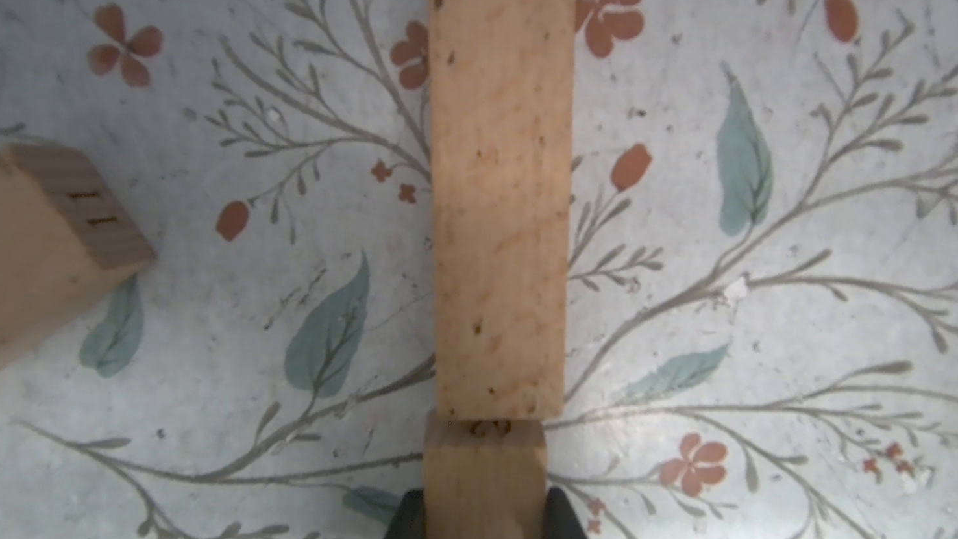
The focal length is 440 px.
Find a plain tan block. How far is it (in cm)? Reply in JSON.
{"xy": [500, 7], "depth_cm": 7.1}
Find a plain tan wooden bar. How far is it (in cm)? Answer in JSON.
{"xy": [15, 250], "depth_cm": 7.6}
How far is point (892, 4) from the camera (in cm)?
8.5
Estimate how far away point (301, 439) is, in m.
0.097
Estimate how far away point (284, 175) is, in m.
0.087
